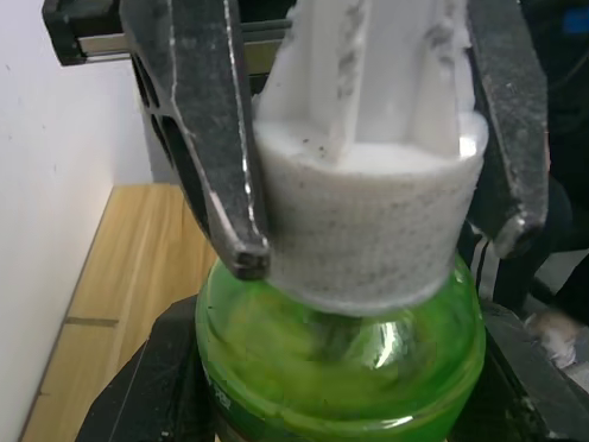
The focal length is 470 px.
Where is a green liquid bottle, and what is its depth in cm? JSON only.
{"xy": [337, 405], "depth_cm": 5.8}
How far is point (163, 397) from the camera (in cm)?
6.1
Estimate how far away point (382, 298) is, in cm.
5.5
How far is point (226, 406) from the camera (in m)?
0.065
